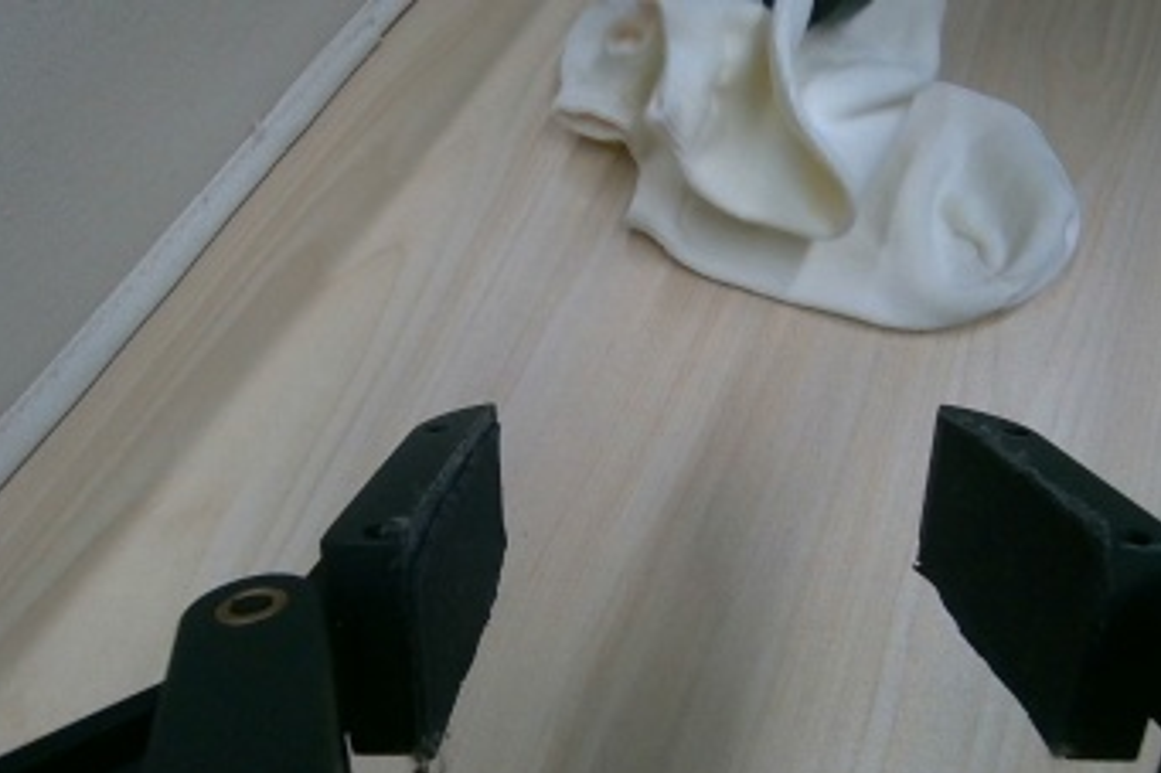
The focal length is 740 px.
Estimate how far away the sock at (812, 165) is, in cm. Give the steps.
Physical size ≈ 11.9 cm
Edge pixels: (638, 165), (1060, 165)
Size in pixels = 1060 - 638 = 422 px
Depth = focal length × physical size / size in pixels = 740 × 11.9 / 422 = 20.9 cm
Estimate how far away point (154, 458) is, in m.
0.178
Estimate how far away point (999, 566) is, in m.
0.084
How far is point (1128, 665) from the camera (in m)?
0.070
